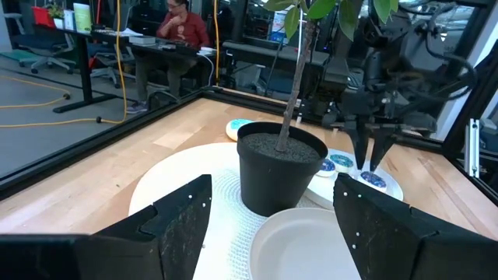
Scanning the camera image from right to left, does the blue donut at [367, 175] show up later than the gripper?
no

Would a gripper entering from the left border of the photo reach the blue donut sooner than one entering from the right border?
no

